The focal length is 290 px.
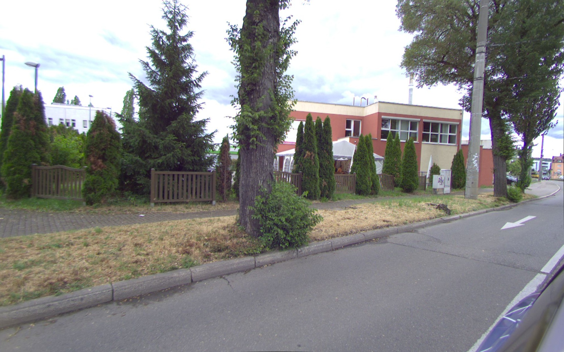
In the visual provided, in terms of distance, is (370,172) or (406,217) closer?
(406,217)

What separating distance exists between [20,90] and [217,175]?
689 centimetres

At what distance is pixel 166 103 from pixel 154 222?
516cm

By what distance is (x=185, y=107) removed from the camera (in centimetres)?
1064

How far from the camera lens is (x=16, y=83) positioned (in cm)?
947

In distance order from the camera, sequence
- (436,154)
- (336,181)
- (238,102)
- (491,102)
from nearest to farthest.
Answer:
(238,102)
(336,181)
(491,102)
(436,154)

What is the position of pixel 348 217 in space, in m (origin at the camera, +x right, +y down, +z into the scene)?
(1.87, 1.15, 7.80)

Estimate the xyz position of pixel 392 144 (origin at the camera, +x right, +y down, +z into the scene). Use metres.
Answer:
(6.76, -1.62, 17.33)

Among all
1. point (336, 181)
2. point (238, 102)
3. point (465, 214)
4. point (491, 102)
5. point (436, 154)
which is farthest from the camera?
point (436, 154)

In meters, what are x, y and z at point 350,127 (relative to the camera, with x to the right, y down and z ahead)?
(6.74, -4.07, 27.35)

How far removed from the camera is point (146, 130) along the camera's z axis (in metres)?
10.1

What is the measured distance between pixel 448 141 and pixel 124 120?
87.4 ft

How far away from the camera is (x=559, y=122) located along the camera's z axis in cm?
1998

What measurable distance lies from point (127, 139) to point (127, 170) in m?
1.54

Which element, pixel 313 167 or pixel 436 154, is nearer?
pixel 313 167

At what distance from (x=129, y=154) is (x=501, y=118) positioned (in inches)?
749

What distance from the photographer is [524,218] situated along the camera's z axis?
35.0ft

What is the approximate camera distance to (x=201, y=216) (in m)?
6.78

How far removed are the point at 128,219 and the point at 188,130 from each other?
12.7 feet

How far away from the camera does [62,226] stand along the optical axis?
6164 millimetres

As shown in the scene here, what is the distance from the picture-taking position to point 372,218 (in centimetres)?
802

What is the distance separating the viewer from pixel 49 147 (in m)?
10.2

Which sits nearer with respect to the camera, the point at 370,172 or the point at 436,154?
the point at 370,172
